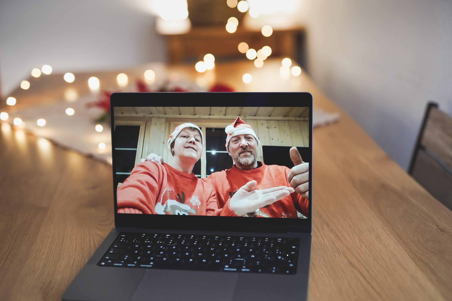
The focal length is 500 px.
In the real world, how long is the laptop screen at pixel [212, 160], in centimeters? 30.2 centimeters, roughly.
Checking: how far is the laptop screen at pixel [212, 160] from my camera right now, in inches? It's 30.6 inches away.
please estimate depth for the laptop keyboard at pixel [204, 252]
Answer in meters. It's roughly 0.728 meters from the lens.
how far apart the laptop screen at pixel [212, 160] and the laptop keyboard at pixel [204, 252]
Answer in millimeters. Looks like 142 millimeters.
